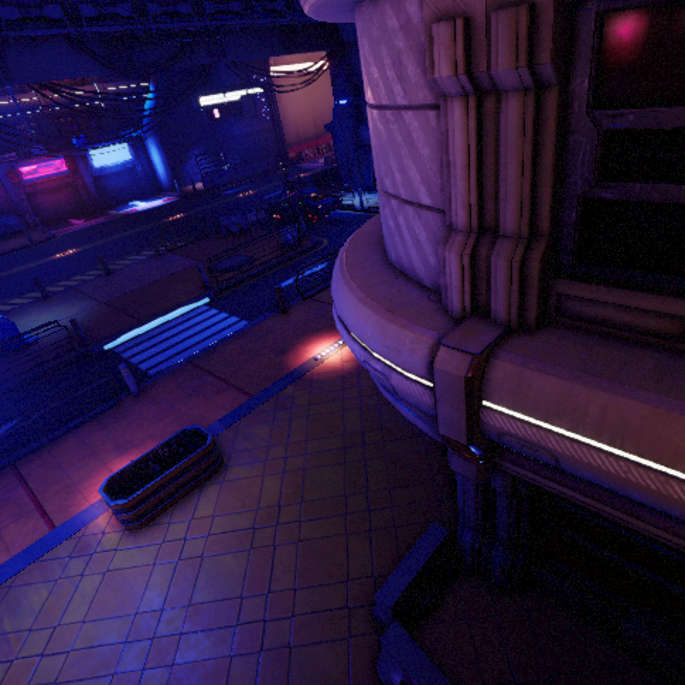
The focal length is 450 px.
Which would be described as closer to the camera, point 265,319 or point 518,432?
point 518,432

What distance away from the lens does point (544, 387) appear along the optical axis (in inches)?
150

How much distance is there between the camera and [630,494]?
3606 mm

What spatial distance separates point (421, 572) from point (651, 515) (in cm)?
351

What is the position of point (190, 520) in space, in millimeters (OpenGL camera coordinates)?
(-2980, -3523, -9225)

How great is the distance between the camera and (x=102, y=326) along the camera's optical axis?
723 inches

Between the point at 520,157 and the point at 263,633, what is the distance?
737cm

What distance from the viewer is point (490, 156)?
3998 millimetres

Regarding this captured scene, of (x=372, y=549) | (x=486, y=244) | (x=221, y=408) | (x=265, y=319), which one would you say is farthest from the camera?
(x=265, y=319)

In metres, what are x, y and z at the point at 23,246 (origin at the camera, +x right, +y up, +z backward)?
(-21.27, 6.42, -32.33)

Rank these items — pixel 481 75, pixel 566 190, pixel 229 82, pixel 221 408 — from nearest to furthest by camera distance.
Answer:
pixel 481 75 < pixel 566 190 < pixel 221 408 < pixel 229 82

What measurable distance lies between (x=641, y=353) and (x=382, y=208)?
3656mm

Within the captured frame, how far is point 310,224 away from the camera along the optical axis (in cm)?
2678

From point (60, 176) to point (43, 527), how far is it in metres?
36.6

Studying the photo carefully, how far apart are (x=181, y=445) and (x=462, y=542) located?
19.8 ft

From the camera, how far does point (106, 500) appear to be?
895cm

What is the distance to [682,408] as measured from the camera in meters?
3.16

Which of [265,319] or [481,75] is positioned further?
[265,319]

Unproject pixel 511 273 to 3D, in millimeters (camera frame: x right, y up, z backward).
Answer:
(1582, 639, -4102)

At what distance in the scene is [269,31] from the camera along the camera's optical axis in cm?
2593

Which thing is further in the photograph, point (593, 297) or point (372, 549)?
point (372, 549)

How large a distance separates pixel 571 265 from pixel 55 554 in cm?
1032

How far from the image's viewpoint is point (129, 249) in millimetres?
28132
